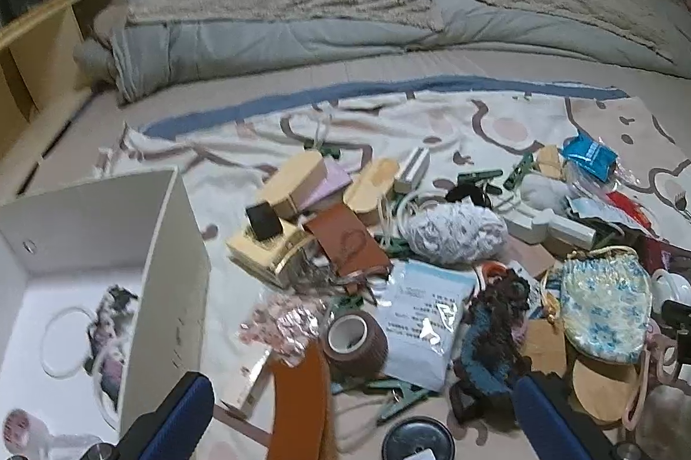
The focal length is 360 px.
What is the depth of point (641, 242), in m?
0.287
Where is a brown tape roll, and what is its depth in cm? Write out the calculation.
Position in the image: (352, 341)
Edge pixels: (329, 325), (384, 361)
Apparent span = √((384 - 329)² + (361 - 325)²) = 66 px
Actual span ≈ 4.6 cm
Depth = focal length · actual span / apparent span = 360 · 4.6 / 66 = 25.1 cm
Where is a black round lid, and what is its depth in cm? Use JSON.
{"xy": [417, 452], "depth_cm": 21.0}
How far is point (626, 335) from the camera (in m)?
0.222
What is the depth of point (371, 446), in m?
0.225
